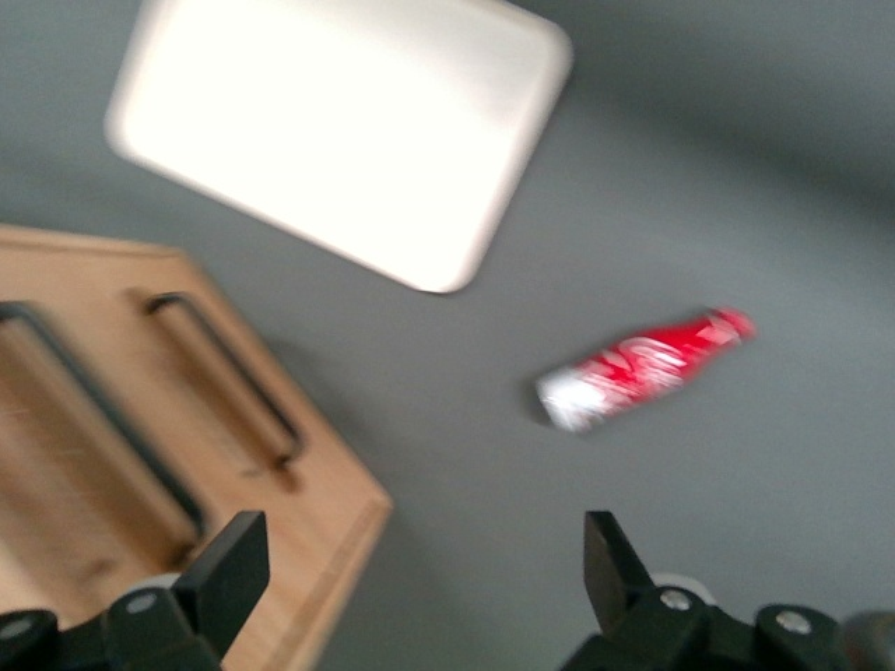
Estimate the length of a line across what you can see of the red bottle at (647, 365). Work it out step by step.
Real span ≈ 6.4 cm
Edge pixels: (633, 334), (661, 395)
Apparent span = √((661 − 633)² + (395 − 334)²) = 67 px
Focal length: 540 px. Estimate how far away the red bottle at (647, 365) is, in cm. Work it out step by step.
Depth = focal length × real span ÷ apparent span = 540 × 6.4 ÷ 67 = 51.6 cm
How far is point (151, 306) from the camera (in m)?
0.403
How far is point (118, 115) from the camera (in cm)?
52.8
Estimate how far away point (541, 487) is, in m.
0.535
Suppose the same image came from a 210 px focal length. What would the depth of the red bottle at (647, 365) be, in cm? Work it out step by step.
Depth = focal length × real span ÷ apparent span = 210 × 6.4 ÷ 67 = 20.1 cm
